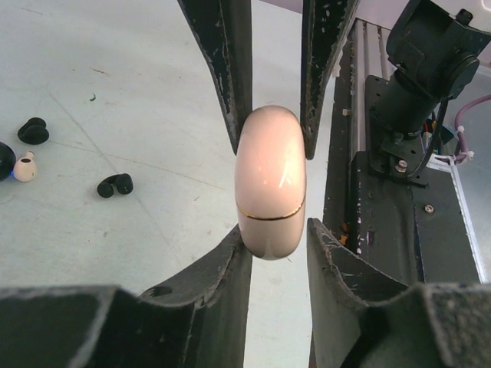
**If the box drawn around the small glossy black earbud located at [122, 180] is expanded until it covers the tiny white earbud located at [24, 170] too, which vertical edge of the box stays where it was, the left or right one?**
right

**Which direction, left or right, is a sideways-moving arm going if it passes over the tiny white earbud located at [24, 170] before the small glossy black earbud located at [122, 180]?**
right

